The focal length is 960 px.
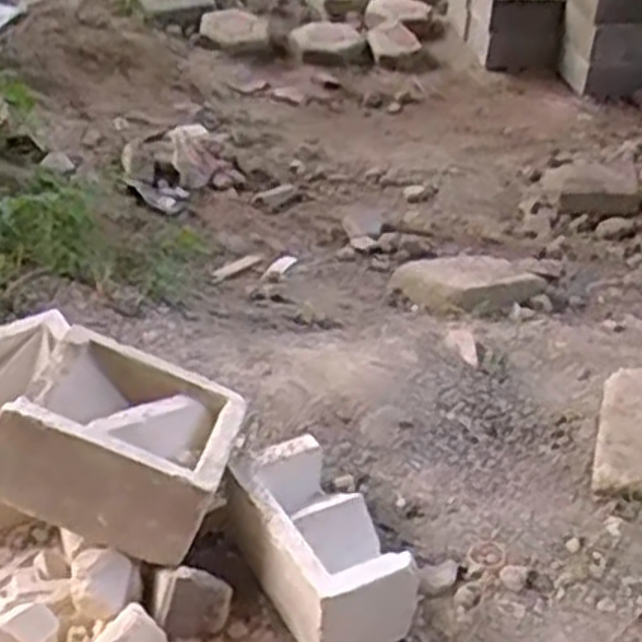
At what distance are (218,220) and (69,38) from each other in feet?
2.89

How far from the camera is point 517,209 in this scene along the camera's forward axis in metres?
2.04

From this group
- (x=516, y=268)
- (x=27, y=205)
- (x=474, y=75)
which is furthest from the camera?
(x=474, y=75)

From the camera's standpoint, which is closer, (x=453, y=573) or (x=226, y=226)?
(x=453, y=573)

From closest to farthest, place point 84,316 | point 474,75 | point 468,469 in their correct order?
point 468,469 < point 84,316 < point 474,75

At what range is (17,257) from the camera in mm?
1410

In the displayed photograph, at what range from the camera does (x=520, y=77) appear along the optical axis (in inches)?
102.67

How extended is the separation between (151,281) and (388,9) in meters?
1.67

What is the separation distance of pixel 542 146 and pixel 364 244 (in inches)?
26.09

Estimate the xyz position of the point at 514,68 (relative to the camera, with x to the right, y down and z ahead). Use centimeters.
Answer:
(52.3, -67.7, 263.9)

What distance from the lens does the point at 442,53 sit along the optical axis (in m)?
2.71

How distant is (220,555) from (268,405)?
0.23 meters

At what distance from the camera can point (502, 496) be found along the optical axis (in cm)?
100.8

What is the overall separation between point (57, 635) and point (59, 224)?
75.6 centimetres

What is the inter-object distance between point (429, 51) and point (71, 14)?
3.226 ft

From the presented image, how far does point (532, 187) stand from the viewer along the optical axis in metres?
2.09

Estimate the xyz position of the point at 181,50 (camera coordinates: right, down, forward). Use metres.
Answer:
(-0.375, -0.725, 2.672)

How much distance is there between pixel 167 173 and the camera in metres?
2.14

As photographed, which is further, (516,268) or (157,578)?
(516,268)

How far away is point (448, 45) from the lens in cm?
271.9

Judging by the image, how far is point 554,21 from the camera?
246.8 centimetres

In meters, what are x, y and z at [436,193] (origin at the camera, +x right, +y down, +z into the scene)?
(0.257, -0.282, 2.159)

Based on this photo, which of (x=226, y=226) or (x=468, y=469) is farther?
(x=226, y=226)
